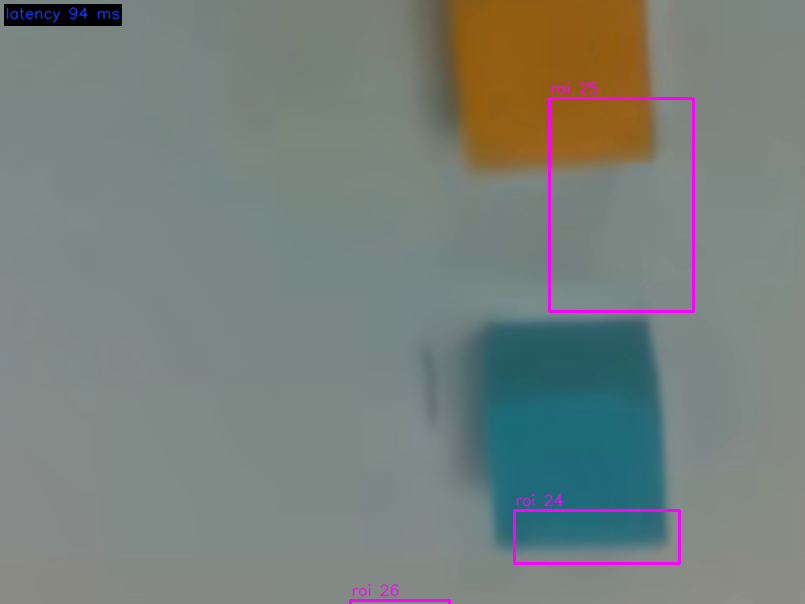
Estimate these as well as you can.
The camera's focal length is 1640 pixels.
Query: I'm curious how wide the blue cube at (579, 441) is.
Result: 4.0 cm or so.
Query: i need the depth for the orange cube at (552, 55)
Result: Looks like 34.0 cm.
